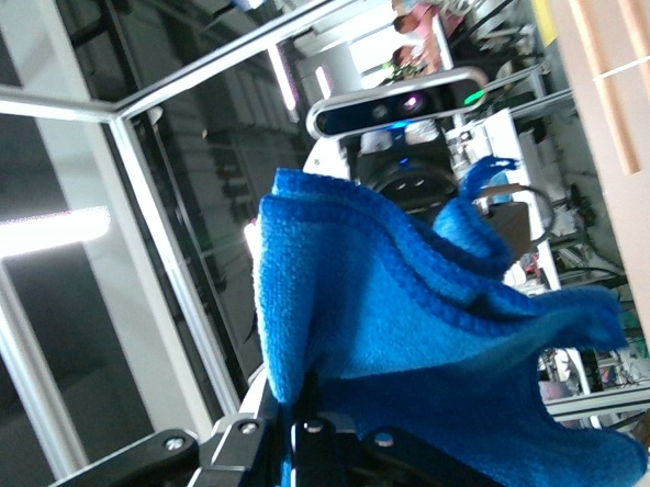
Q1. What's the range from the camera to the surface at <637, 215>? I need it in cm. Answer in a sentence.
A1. From the viewpoint of this photo, the surface at <637, 215> is 82.8 centimeters away.

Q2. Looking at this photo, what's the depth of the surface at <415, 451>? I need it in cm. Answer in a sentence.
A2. The camera is separated from the surface at <415, 451> by 10.5 centimeters.

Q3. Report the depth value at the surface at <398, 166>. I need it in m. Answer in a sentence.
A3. The z-distance from the camera to the surface at <398, 166> is 0.248 meters.

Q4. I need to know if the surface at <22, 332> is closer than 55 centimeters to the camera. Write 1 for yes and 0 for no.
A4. 0

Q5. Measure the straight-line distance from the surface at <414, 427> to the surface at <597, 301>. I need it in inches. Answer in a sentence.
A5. Going straight from the surface at <414, 427> to the surface at <597, 301> covers 3.0 inches.

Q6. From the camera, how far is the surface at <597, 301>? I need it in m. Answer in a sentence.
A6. Measured from the camera, the surface at <597, 301> is 0.145 meters away.

